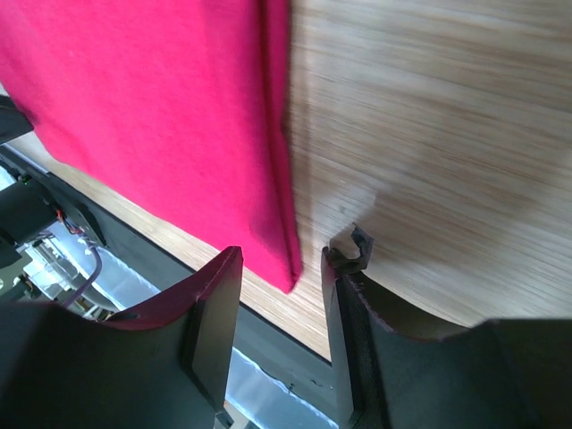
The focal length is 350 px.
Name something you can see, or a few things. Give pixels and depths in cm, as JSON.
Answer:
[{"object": "t-shirt", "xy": [152, 116], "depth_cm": 14.5}]

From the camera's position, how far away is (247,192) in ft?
0.45

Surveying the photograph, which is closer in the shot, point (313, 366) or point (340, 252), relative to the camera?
point (340, 252)

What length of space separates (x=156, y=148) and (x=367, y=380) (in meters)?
0.13

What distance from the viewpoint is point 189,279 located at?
106 millimetres

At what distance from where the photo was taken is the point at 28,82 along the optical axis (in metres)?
0.21

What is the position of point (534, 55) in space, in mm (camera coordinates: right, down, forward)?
(46, -30, 65)

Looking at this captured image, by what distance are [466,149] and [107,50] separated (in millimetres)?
134

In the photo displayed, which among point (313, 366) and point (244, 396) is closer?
point (313, 366)

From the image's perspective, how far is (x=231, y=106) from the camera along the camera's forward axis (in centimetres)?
11.1

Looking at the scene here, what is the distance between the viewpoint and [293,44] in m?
0.10

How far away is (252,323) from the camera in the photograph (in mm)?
274

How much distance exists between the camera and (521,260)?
94 millimetres

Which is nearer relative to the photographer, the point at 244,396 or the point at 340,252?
the point at 340,252

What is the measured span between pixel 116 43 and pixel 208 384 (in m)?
0.12

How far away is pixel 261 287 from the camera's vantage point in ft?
0.72

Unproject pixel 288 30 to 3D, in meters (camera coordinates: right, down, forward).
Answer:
(0.000, -0.049, 0.092)

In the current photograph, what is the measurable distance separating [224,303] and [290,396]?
277 millimetres
